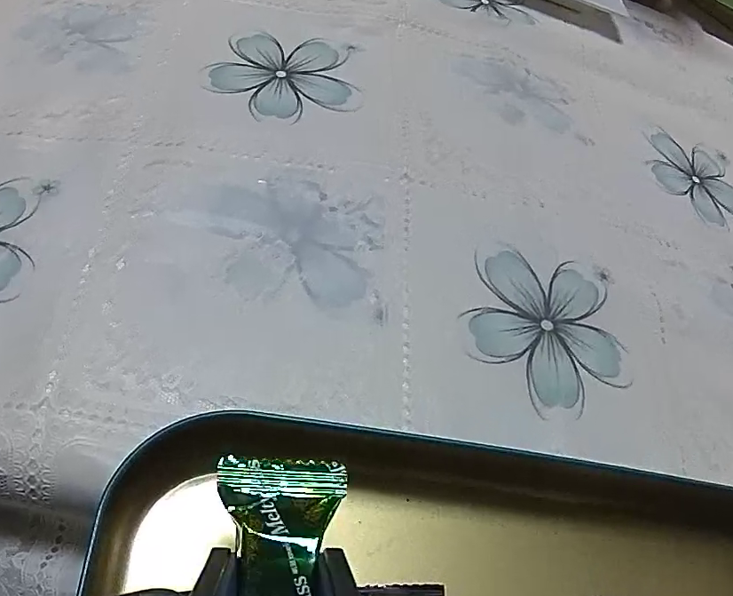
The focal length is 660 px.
Pixel [153, 366] lies at roughly 0.228 meters from the camera.
Comparing the teal-rimmed metal tray seen at [453, 453] and the green candy seen at [276, 568], the more distant object is the teal-rimmed metal tray.
From the lens, pixel [411, 457] is about 0.202 meters away.
Measured from the camera, pixel [218, 290] is 0.253 meters away.
Between pixel [240, 238] and pixel [288, 589], the lens is nearest to pixel [288, 589].
